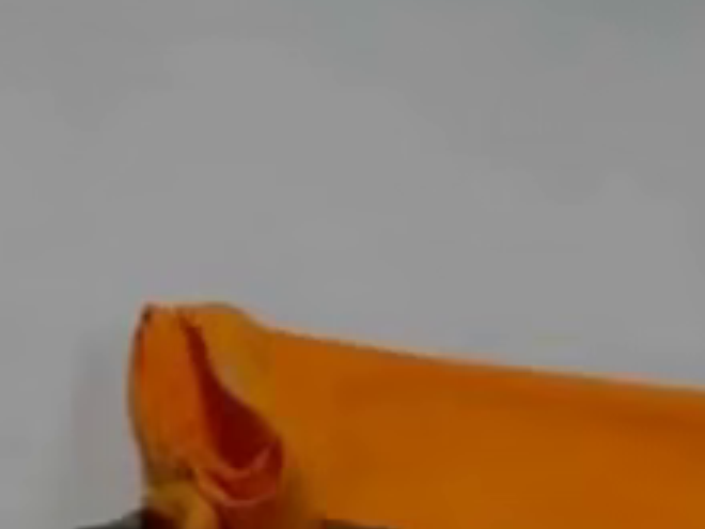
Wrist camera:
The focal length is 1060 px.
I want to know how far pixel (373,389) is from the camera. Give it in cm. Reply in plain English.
Somewhere near 27.8 centimeters.
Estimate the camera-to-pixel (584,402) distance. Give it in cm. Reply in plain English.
The camera is 28.9 centimeters from pixel (584,402).
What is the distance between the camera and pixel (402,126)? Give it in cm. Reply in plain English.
40.7 centimeters, roughly.
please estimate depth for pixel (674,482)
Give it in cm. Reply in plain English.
Roughly 29.1 centimeters.
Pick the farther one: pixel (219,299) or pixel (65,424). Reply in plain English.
Pixel (219,299).
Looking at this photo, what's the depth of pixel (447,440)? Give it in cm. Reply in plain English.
That's 28.3 centimeters.
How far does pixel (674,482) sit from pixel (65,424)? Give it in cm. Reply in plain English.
Around 15.9 centimeters, point to point.
